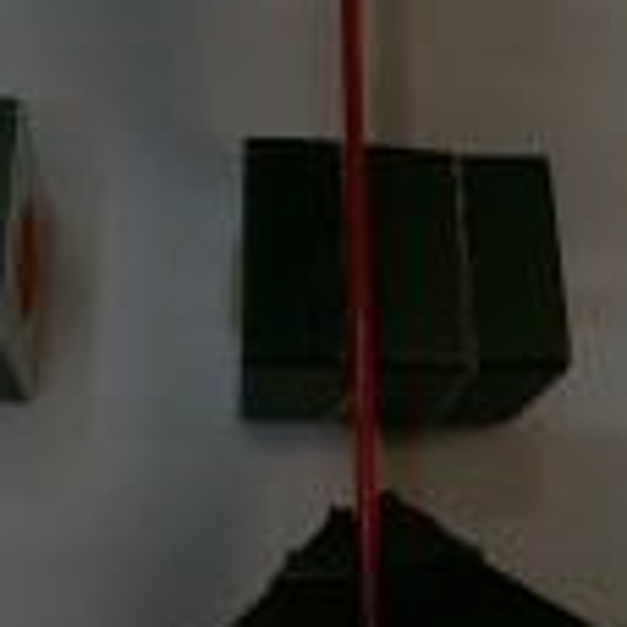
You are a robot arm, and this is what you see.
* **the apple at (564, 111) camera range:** not found
